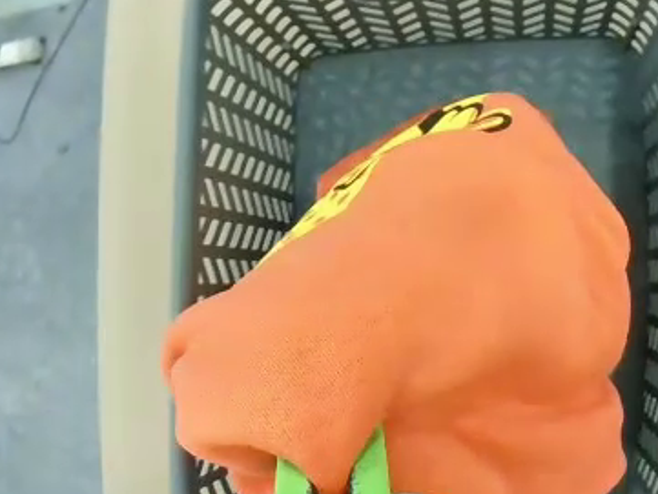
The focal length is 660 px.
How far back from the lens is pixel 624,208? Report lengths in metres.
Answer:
0.329 metres
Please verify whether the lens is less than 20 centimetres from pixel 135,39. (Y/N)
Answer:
N
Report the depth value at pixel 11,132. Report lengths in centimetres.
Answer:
151.6 centimetres
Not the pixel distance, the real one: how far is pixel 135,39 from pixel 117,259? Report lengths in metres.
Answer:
0.152 metres
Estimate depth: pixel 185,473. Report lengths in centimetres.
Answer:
26.8 centimetres
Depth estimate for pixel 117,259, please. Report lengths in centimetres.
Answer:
42.3 centimetres
